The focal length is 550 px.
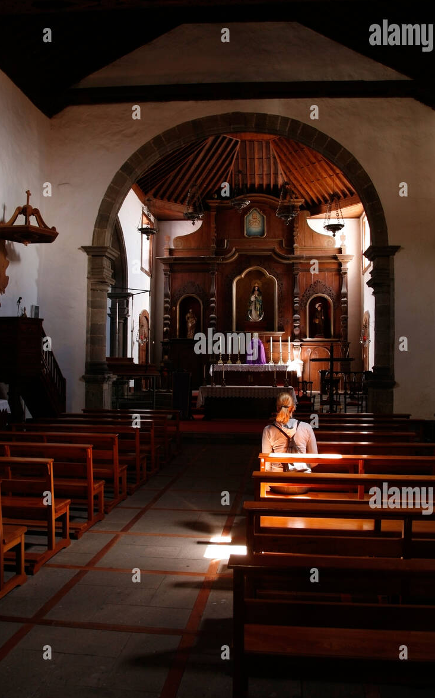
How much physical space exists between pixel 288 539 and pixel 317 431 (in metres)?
3.29

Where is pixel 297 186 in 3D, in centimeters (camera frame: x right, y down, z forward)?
(267, -544, 1851)

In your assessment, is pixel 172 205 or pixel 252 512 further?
pixel 172 205

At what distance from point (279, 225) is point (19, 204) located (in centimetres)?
1081

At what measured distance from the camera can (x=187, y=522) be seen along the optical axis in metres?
4.98

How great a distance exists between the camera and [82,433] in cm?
574

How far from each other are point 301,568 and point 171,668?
115 cm

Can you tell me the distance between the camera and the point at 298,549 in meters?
2.74

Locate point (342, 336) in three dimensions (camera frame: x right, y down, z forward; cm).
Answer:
(418, -42, 1828)

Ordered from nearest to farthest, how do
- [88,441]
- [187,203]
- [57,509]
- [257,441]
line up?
[57,509], [88,441], [257,441], [187,203]

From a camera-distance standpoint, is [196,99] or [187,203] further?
[187,203]

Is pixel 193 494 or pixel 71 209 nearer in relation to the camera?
pixel 193 494

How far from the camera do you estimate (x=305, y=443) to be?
4712 mm

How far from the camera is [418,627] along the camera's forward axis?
1.84 meters

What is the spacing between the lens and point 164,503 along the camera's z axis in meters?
5.68

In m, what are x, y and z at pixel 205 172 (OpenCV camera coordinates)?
(-0.38, -5.75, 18.10)

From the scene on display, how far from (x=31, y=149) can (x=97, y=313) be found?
3.37m

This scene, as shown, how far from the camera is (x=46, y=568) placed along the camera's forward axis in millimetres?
3860

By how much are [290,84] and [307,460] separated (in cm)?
915

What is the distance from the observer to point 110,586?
3567 mm

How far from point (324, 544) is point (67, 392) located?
29.6 ft

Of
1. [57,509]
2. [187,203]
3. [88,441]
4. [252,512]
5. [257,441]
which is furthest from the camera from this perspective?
[187,203]

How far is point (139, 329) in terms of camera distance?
18.0m
